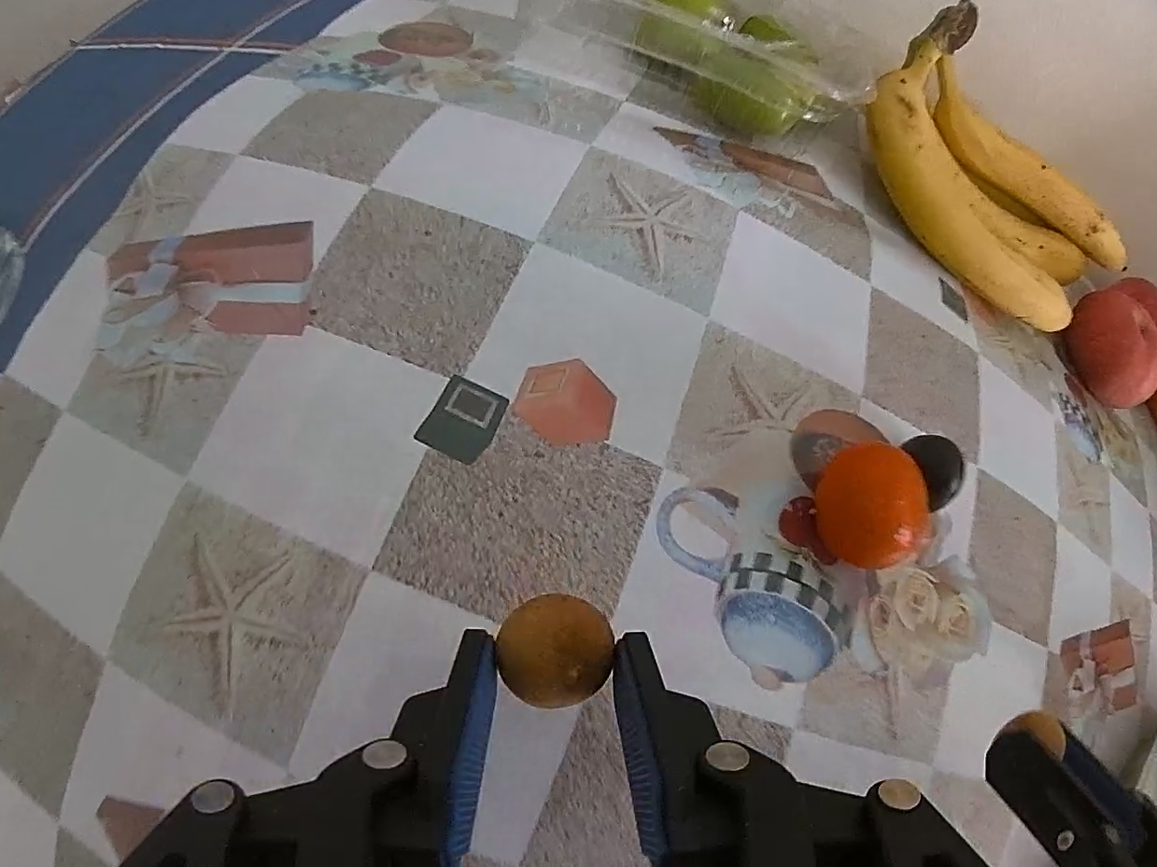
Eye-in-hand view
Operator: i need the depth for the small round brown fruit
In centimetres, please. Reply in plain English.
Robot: 11.4 centimetres, roughly.
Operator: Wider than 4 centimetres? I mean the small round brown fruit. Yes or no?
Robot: no
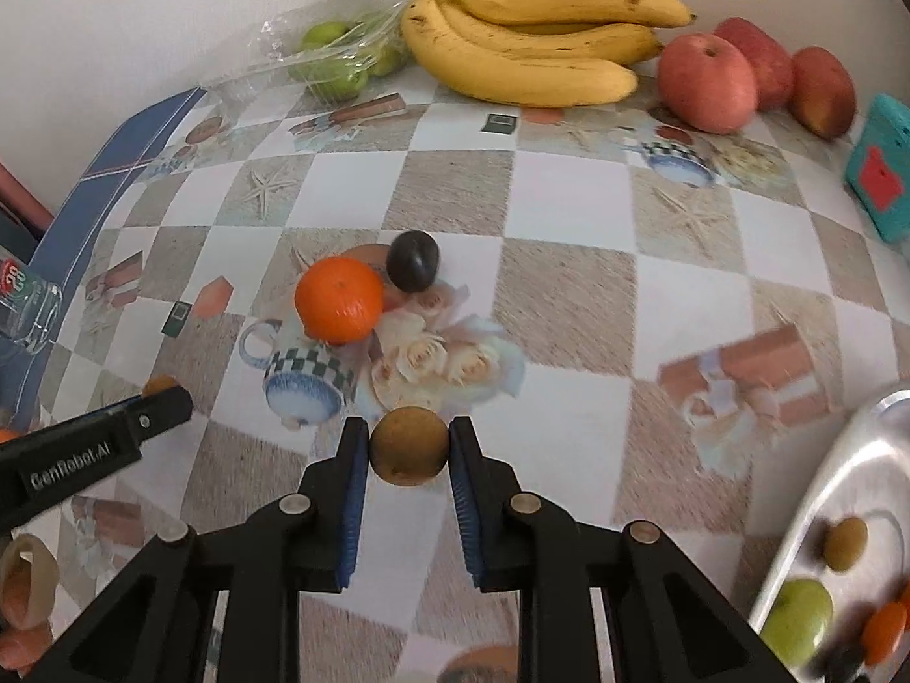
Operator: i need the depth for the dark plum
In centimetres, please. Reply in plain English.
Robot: 17.5 centimetres, roughly.
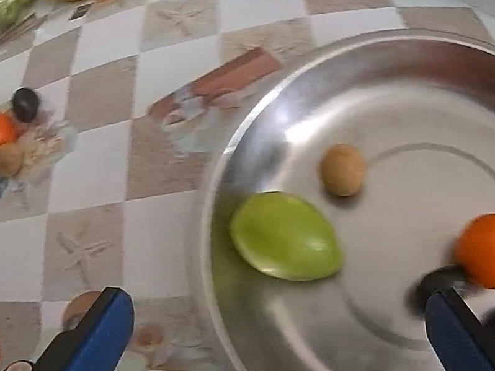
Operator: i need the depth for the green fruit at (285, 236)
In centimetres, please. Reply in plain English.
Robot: 16.8 centimetres, roughly.
